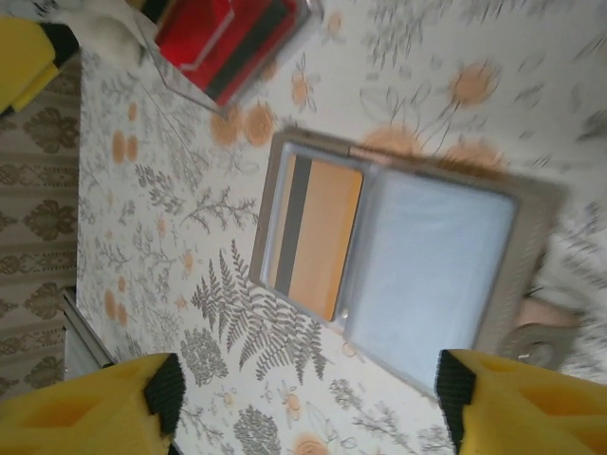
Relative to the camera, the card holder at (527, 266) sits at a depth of 14.3cm.
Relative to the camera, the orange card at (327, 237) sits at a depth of 20.5cm.
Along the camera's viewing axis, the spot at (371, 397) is 20.3cm out.
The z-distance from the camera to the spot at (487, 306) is 15.1cm.
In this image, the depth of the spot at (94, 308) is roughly 52.3cm.
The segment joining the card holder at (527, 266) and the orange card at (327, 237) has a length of 9.7cm.
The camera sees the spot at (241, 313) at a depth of 28.1cm.
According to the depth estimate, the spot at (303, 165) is 21.4cm from the camera.
